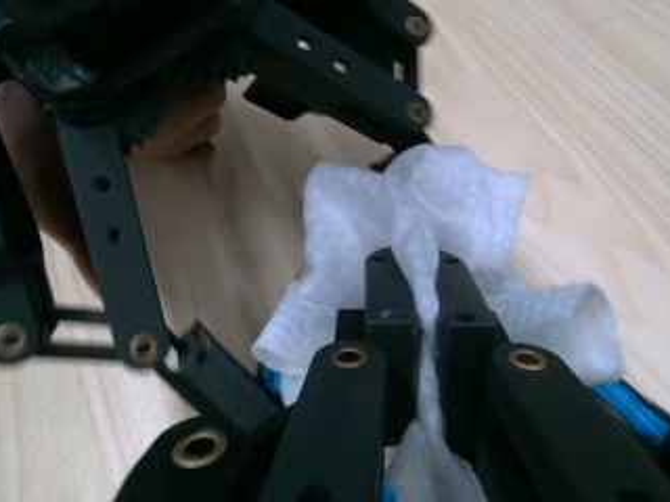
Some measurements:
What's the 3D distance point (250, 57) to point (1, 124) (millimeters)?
54 millimeters.
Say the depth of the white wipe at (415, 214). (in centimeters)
9.3 centimeters.
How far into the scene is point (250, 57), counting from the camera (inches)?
4.2 inches.
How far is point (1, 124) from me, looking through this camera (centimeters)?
9.9 centimeters.
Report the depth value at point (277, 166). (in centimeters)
17.7 centimeters.
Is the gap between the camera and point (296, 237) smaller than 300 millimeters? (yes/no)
Yes.
